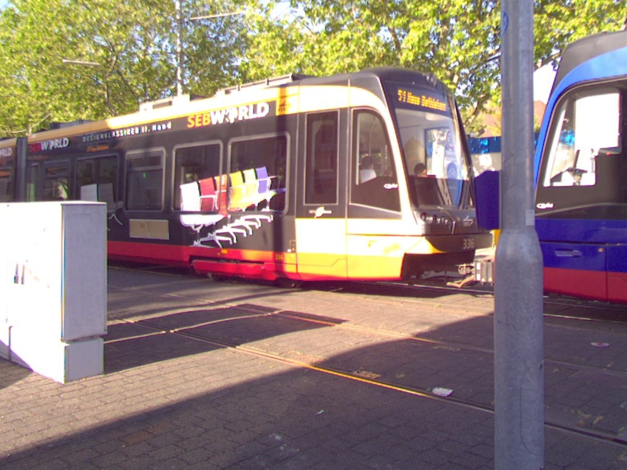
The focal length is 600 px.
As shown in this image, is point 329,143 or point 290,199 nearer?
point 329,143

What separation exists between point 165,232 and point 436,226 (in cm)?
592

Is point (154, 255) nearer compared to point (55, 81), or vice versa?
point (154, 255)

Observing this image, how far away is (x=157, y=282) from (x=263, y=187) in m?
3.10

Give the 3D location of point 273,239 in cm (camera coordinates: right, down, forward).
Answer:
(-62, 6, 963)

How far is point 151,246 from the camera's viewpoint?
39.6ft

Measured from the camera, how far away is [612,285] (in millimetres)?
6440

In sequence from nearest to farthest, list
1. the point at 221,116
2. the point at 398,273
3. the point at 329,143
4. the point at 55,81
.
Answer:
the point at 398,273 < the point at 329,143 < the point at 221,116 < the point at 55,81

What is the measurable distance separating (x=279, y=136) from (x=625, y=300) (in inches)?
213

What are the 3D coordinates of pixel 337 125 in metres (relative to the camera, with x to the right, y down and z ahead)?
(0.36, -1.57, 8.77)

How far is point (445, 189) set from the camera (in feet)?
25.9

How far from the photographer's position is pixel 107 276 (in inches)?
203

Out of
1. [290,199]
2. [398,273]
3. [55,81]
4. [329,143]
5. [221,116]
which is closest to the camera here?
[398,273]

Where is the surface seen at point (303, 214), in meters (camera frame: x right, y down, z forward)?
(-0.14, -0.30, 9.04)

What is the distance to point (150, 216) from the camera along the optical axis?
1201 centimetres

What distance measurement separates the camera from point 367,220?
27.2ft

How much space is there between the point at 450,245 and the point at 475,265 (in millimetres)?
1033

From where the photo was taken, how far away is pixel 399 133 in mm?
10488

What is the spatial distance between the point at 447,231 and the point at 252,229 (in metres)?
3.41

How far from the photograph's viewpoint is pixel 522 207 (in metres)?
1.80

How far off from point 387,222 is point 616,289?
2.99m

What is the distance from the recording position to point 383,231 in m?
8.19

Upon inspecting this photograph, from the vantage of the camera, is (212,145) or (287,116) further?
(212,145)
